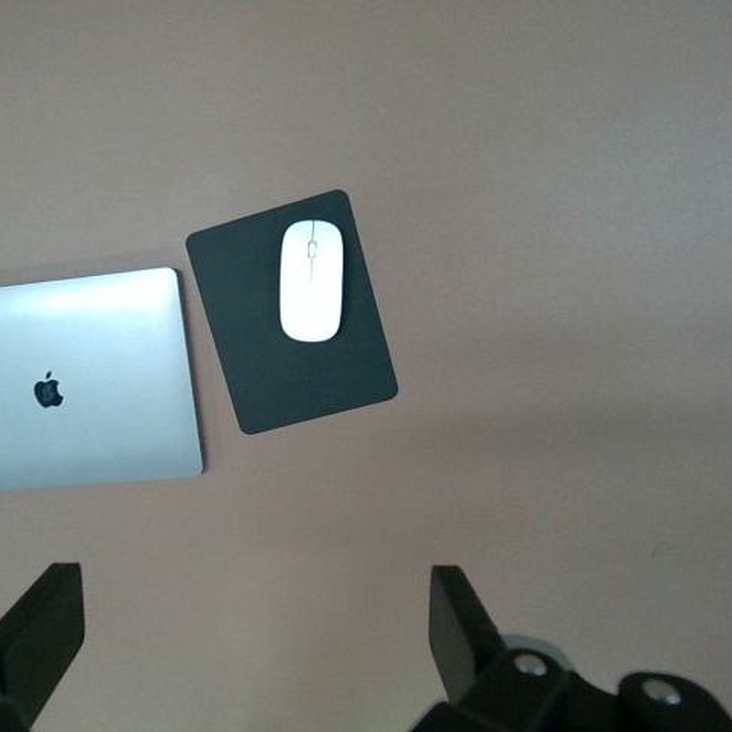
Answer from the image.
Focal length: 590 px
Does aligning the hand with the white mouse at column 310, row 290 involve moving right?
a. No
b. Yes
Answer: b. Yes
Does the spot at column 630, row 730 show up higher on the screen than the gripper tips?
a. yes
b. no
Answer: b. no
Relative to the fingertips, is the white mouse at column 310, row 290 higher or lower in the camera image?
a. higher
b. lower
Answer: a. higher
